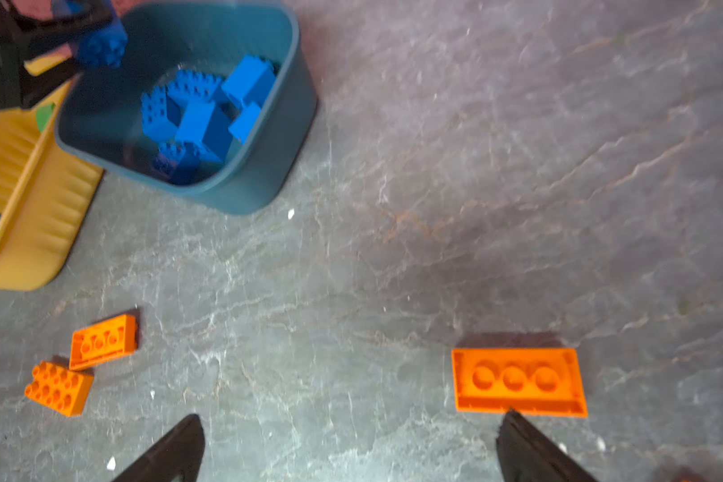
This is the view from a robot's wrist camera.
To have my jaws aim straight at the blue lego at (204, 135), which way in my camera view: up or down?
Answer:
Up
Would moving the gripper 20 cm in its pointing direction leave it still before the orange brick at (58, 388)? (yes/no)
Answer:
No
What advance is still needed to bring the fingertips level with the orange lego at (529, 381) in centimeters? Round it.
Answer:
Roughly 6 cm
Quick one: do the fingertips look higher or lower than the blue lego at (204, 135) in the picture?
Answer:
Lower
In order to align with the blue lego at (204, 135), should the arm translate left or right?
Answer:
Left
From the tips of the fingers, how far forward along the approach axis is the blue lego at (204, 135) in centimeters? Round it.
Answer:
Roughly 23 cm
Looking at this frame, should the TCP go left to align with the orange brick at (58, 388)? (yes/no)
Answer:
Yes
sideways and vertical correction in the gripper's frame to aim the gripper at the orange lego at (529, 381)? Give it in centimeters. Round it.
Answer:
Right: 10 cm / down: 4 cm
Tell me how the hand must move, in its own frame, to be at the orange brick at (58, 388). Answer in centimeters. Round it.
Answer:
Left: 26 cm / down: 13 cm / forward: 14 cm
